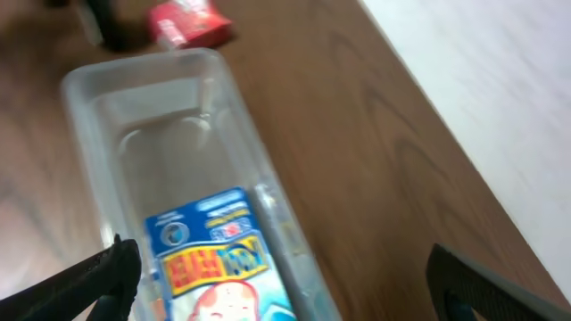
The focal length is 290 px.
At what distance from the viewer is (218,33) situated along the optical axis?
39.4 cm

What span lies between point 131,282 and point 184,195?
0.24 metres

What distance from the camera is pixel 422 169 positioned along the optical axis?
420 millimetres

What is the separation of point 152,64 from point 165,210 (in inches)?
5.86

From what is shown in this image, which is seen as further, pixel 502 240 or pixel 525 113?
pixel 502 240

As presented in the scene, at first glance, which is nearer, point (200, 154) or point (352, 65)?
point (200, 154)

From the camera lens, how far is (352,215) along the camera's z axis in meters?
0.36

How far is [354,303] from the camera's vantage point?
1.055 feet

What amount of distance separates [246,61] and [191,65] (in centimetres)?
15.5

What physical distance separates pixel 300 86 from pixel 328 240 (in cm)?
22.0

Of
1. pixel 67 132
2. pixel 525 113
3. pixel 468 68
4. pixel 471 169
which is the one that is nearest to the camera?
pixel 67 132

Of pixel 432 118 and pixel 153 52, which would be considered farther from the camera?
pixel 432 118

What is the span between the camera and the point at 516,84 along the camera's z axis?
1.170 ft

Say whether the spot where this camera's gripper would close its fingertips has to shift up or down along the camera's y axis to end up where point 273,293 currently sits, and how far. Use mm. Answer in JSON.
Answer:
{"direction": "down", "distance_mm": 88}

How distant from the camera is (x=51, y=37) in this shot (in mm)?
352

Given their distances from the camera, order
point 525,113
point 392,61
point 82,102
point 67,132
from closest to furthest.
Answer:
point 82,102 → point 67,132 → point 525,113 → point 392,61

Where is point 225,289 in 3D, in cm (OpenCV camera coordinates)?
(-5.1, 11.6, 25.7)

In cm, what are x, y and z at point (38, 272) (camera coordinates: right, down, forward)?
(-22.1, 10.3, 26.0)

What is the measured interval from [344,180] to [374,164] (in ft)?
0.18

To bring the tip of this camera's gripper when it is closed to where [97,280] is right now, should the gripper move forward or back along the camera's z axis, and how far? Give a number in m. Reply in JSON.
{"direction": "back", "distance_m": 0.020}

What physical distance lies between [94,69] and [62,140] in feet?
0.38

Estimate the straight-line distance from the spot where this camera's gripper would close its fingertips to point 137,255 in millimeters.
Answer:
48

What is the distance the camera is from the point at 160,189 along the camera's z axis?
0.32 m

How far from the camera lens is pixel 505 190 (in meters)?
0.41

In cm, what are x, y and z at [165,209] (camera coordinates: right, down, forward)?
(-12.5, 5.4, 30.8)

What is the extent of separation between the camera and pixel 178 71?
0.27 meters

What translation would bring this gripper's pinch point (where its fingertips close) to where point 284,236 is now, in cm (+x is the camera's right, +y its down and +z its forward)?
(0.2, 5.2, 23.2)
